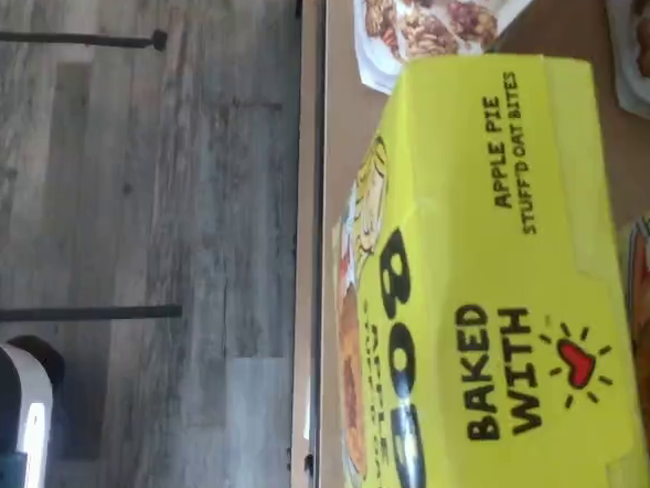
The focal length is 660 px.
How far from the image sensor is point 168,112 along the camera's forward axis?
3.598ft

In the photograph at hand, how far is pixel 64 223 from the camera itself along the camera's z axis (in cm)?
103.5

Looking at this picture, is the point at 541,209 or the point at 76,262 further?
the point at 76,262

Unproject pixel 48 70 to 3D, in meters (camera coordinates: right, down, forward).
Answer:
(-0.455, -0.285, 1.108)

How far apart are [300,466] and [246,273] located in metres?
0.302

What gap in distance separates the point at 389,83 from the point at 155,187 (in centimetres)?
80.6

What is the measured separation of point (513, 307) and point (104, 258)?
95.5 centimetres

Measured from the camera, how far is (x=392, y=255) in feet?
0.547

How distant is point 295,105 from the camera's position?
3.655 ft

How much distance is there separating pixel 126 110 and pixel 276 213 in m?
0.300

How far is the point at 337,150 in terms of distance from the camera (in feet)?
1.048

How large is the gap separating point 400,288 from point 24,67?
1.117m

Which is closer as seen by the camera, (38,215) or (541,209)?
(541,209)

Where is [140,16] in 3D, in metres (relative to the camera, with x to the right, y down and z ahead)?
(-0.313, -0.387, 1.145)

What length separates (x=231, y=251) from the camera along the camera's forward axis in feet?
3.402

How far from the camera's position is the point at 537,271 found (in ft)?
0.486

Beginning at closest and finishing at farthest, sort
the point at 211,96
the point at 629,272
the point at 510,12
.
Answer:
1. the point at 510,12
2. the point at 629,272
3. the point at 211,96

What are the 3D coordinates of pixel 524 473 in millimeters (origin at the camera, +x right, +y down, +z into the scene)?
(42, 48, 139)

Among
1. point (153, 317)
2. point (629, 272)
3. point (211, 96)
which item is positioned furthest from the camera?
point (211, 96)

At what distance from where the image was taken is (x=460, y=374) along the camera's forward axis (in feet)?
0.467

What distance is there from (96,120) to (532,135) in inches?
40.68

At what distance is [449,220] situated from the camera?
15.1 centimetres
